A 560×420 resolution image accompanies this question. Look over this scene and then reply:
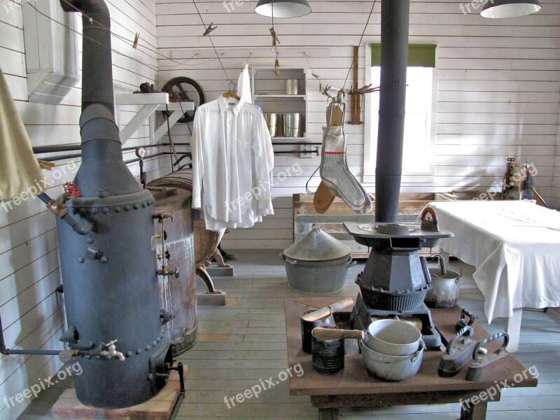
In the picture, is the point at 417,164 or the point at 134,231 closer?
the point at 134,231

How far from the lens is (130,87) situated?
407 centimetres

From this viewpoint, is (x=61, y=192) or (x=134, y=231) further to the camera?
(x=61, y=192)

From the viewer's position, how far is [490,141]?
5.30 meters

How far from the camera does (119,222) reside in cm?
207

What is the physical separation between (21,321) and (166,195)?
1.17m

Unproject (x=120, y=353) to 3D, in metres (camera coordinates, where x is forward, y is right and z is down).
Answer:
(2.07, -0.77, 0.69)

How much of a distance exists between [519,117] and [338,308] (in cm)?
412

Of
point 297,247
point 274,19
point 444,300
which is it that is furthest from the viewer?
point 274,19

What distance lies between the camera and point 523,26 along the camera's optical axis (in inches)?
200

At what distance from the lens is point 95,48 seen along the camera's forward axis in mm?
2336

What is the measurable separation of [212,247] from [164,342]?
1335 mm

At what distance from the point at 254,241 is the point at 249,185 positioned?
2017 mm

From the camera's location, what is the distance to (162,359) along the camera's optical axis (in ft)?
7.76

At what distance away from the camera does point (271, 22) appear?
4.98m

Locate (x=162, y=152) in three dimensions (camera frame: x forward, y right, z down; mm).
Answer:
(5148, -1406, -688)

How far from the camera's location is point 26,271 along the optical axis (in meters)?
2.40

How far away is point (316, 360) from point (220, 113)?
6.79ft

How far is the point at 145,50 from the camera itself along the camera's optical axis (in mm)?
4629

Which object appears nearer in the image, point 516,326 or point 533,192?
point 516,326

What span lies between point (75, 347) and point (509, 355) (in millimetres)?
2158

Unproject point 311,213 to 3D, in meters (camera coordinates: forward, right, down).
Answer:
(4.78, 0.34, 0.03)

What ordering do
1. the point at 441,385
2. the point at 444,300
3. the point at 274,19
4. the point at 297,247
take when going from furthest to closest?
the point at 274,19, the point at 297,247, the point at 444,300, the point at 441,385
